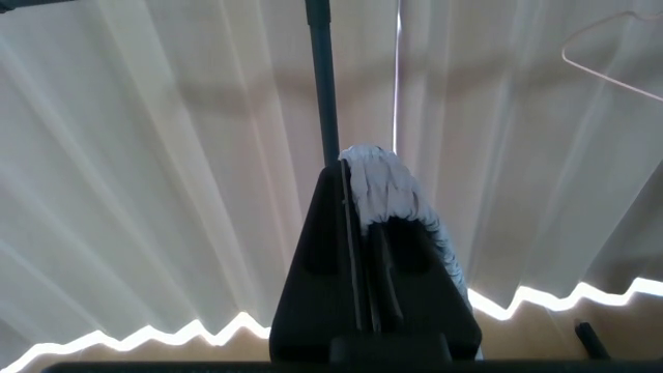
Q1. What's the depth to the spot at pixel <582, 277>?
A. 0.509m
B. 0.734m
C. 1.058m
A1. C

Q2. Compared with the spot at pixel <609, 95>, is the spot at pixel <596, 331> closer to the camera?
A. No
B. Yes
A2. A

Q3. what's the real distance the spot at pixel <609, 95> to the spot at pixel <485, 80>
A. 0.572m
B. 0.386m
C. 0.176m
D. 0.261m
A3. D

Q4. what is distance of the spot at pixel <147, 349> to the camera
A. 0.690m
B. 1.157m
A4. B

